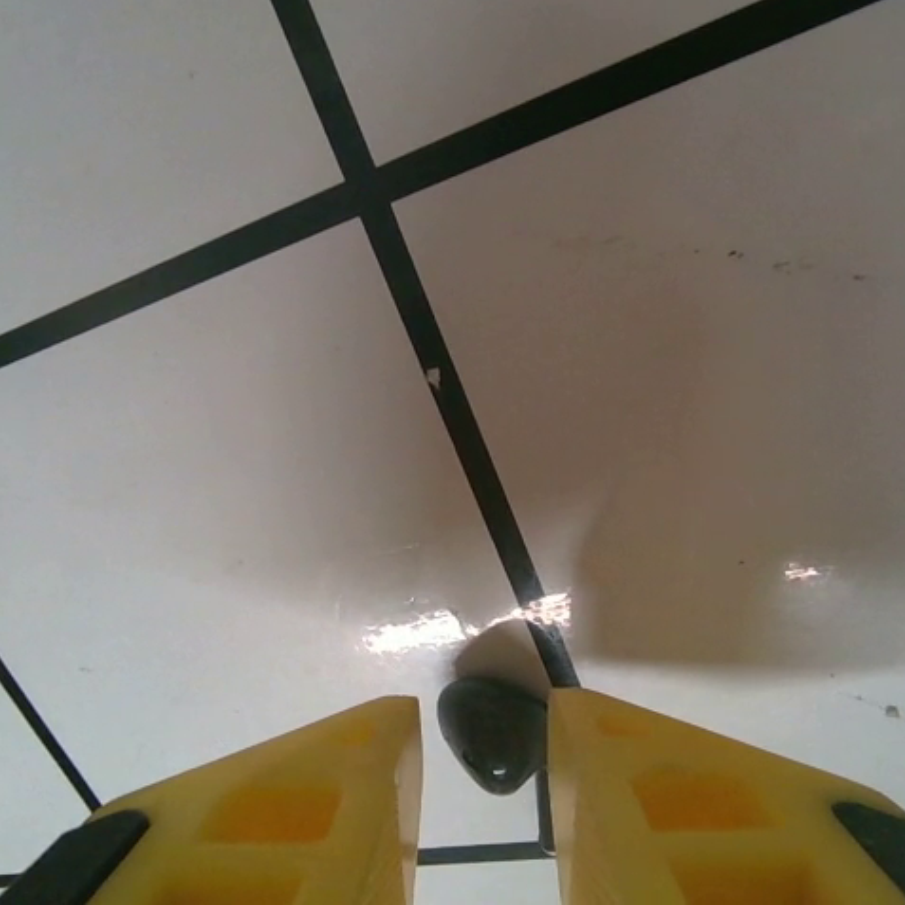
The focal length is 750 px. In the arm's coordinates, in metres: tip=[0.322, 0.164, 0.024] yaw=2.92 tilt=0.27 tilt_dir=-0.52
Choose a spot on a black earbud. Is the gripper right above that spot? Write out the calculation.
Black earbud: at (492, 731)
Where the gripper would land: (501, 680)
Gap right in the picture ≈ -0.001 m
Gap up in the picture ≈ -0.006 m
Picture right, in the arm's axes = (cos(yaw), sin(yaw)) = (cos(2.92), sin(2.92)) = (-0.976, 0.220)
Picture up, in the arm's axes = (-sin(yaw), cos(yaw)) = (-0.220, -0.976)
Move = gap right × picture right + gap up × picture up = -0.001 × (-0.976, 0.220) + (-0.006) × (-0.220, -0.976) = (0.002, 0.006) m
Target = tip + move = (0.322, 0.164) + (0.002, 0.006) = (0.324, 0.170) m
Distance to move = √(0.002² + 0.006²) = 0.006 m
Lined up (within 0.02 m)? 0.006 < 0.02, so yes
